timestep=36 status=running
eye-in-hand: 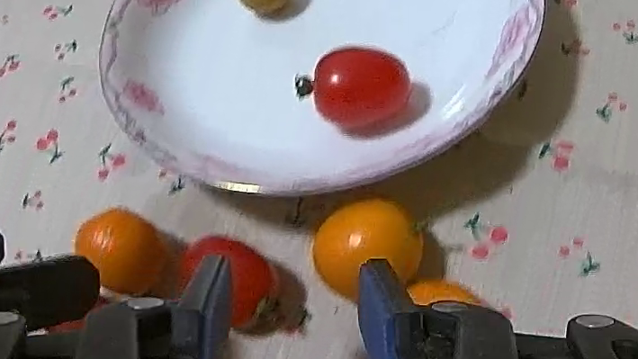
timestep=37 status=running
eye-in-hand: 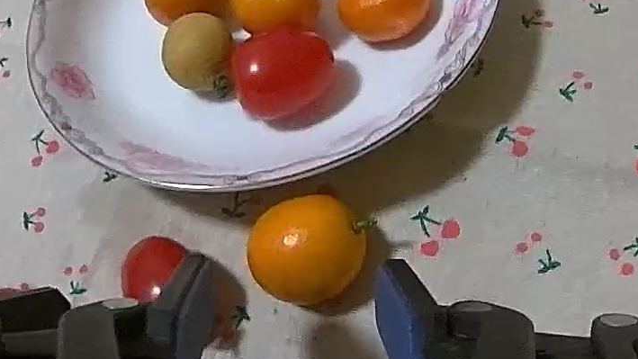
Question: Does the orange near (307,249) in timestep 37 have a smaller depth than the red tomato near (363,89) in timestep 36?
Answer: yes

